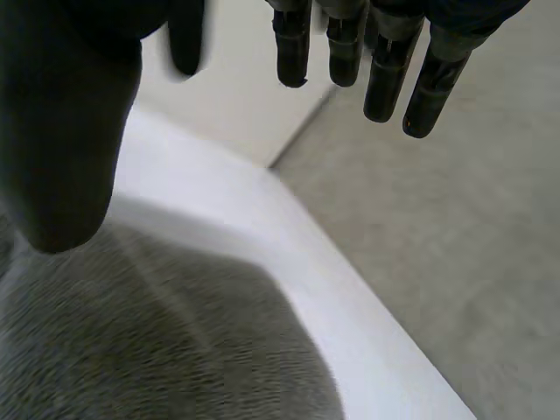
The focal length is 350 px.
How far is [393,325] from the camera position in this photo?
0.62 metres

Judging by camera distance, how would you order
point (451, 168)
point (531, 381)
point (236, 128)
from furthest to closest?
point (236, 128) > point (451, 168) > point (531, 381)

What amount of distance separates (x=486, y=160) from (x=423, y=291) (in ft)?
0.87

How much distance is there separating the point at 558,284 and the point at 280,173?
64.2cm

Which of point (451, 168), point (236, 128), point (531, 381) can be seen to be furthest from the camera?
point (236, 128)

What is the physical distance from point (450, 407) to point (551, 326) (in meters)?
0.19

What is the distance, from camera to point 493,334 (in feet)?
1.79

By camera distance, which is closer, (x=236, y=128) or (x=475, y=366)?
(x=475, y=366)

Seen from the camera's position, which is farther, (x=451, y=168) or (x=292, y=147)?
(x=292, y=147)

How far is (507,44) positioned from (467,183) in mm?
278

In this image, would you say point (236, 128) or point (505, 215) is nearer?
point (505, 215)

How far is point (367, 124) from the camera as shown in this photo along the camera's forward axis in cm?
80.3

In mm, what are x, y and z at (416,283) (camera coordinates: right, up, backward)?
(263, -143, -645)

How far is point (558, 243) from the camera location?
1.711 ft

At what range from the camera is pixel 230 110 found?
79.9 centimetres

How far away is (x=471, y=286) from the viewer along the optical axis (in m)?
0.58

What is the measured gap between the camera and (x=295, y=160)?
93.3 cm

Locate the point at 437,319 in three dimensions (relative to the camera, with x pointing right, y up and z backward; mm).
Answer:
(283, -199, -605)

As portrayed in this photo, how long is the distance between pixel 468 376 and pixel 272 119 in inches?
26.62

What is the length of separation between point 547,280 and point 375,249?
0.28 metres

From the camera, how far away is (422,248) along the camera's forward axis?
654 millimetres

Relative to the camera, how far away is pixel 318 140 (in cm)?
89.3

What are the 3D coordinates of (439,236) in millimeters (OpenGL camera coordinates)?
(302, -55, -638)
